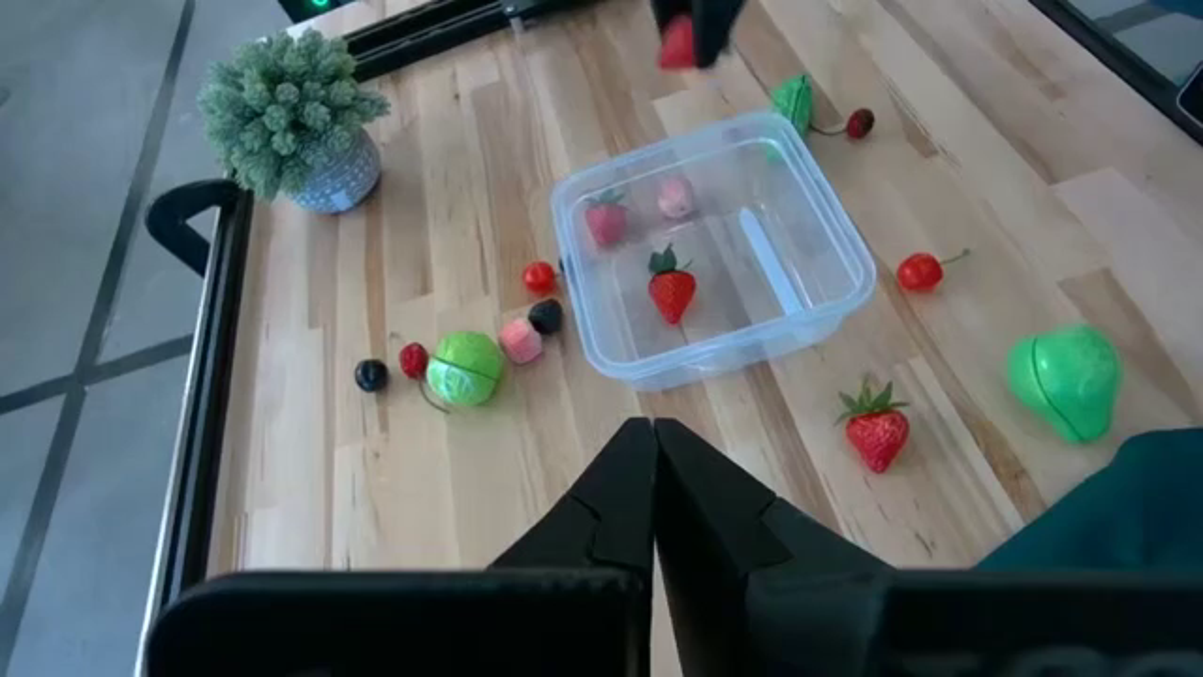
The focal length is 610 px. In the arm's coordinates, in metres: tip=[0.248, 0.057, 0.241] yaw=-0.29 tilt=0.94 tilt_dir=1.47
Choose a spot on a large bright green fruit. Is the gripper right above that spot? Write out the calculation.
Large bright green fruit: at (465, 365)
Going straight down, the gripper lands at: (749, 631)
Offset right in the picture ≈ -0.164 m
Offset up in the picture ≈ 0.162 m
Picture right, in the arm's axes = (cos(yaw), sin(yaw)) = (cos(-0.29), sin(-0.29)) = (0.958, -0.286)
Picture up, in the arm's axes = (-sin(yaw), cos(yaw)) = (0.286, 0.958)
Move = offset right × picture right + offset up × picture up = -0.164 × (0.958, -0.286) + 0.162 × (0.286, 0.958) = (-0.111, 0.202) m
New position = tip + move = (0.248, 0.057) + (-0.111, 0.202) = (0.137, 0.259) m
Length of the move = √((-0.111)² + 0.202²) = 0.230 m
Lined up (within 0.02 m)? 0.230 ≥ 0.02, so no
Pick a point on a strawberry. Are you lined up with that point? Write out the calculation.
Strawberry: at (673, 284)
Going straight down, the gripper lands at: (749, 631)
Offset right in the picture ≈ -0.024 m
Offset up in the picture ≈ 0.214 m
Picture right, in the arm's axes = (cos(yaw), sin(yaw)) = (cos(-0.29), sin(-0.29)) = (0.958, -0.286)
Picture up, in the arm's axes = (-sin(yaw), cos(yaw)) = (0.286, 0.958)
Move = offset right × picture right + offset up × picture up = -0.024 × (0.958, -0.286) + 0.214 × (0.286, 0.958) = (0.038, 0.212) m
New position = tip + move = (0.248, 0.057) + (0.038, 0.212) = (0.286, 0.269) m
Length of the move = √(0.038² + 0.212²) = 0.215 m
Lined up (within 0.02 m)? 0.215 ≥ 0.02, so no
